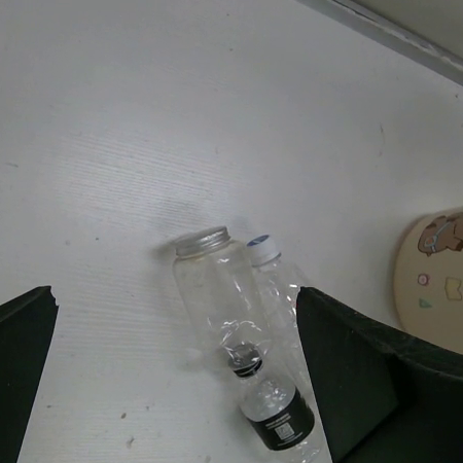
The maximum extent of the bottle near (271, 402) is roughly 14.1cm.
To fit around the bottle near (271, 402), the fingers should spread 5.8cm.
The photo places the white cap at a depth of 40.6cm.
